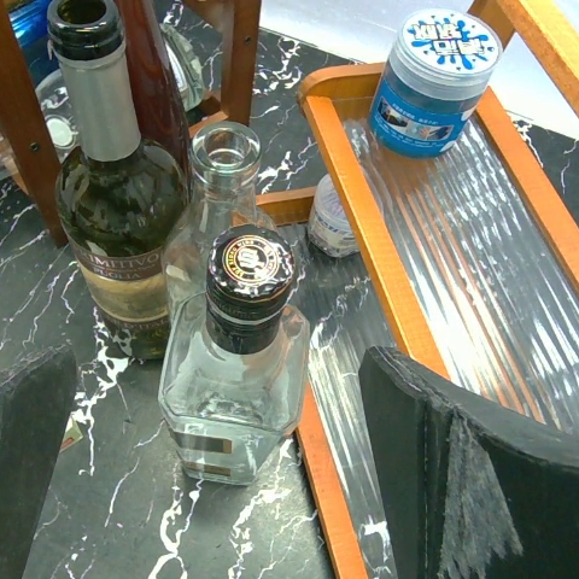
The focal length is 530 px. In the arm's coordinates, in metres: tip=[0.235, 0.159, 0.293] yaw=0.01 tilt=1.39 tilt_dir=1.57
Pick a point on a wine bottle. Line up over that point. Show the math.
Wine bottle: pixel (123, 192)
Spot straight below the gripper: (219, 500)
Offset right in the image ≈ -0.051 m
Offset up in the image ≈ 0.122 m
Image right, in the arm's axes = (cos(yaw), sin(yaw)) = (cos(0.01), sin(0.01)) = (1.000, 0.010)
Image up, in the arm's axes = (-sin(yaw), cos(yaw)) = (-0.010, 1.000)
Move = offset right × image right + offset up × image up = -0.051 × (1.000, 0.010) + 0.122 × (-0.010, 1.000) = (-0.052, 0.121) m
Goal = tip + move = (0.235, 0.159) + (-0.052, 0.121) = (0.183, 0.280) m
Distance to move = √((-0.052)² + 0.121²) = 0.132 m
Lined up to begin with (within 0.02 m)? 0.132 ≥ 0.02, so no
